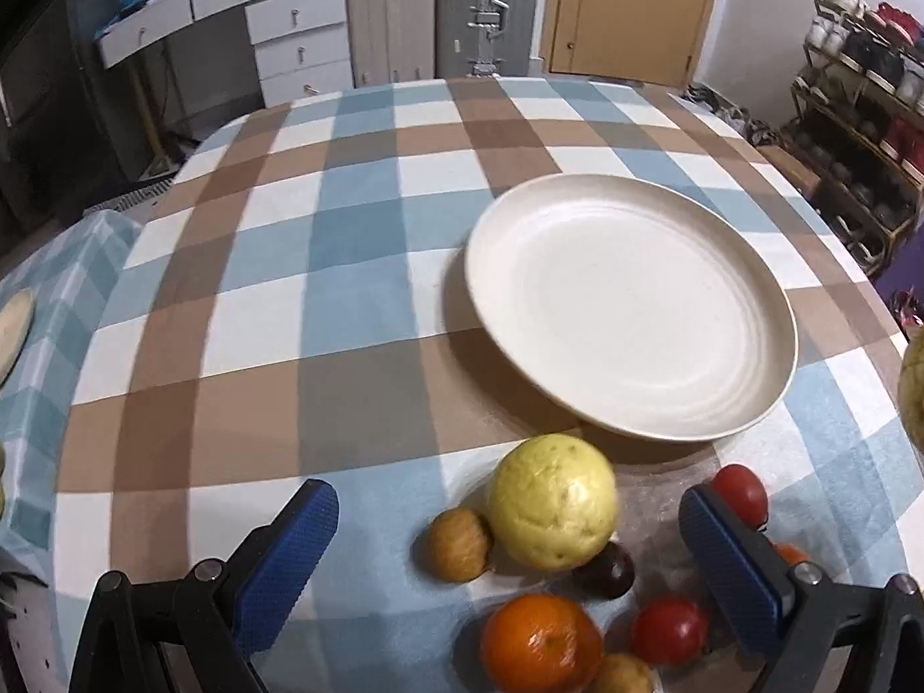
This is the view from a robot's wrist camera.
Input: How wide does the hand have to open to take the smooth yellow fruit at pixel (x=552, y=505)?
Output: Around 4.9 centimeters.
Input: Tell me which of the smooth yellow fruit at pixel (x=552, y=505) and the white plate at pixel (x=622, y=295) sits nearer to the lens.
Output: The smooth yellow fruit.
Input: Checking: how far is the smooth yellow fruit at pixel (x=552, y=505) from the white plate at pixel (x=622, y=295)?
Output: Around 15.0 centimeters.
